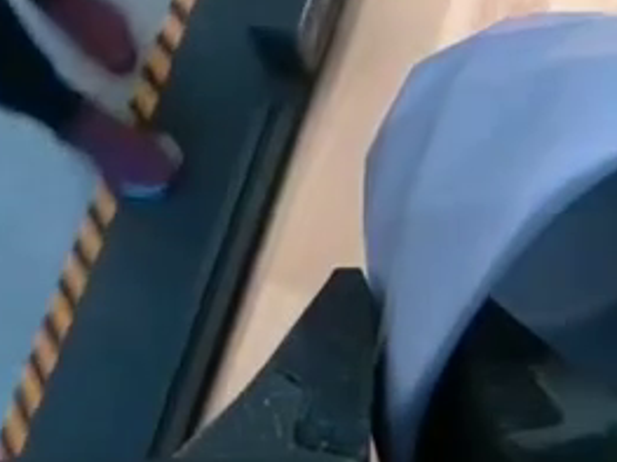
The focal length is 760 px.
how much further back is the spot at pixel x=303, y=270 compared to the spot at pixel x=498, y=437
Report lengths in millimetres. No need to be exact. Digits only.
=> 313
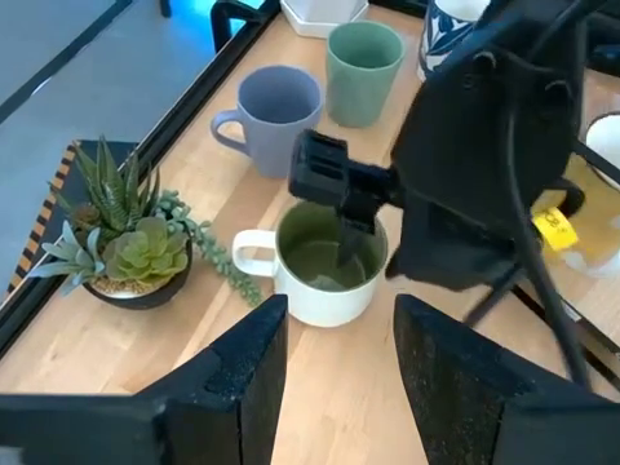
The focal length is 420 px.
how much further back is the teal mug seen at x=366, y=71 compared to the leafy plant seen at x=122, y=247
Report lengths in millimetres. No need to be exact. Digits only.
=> 107
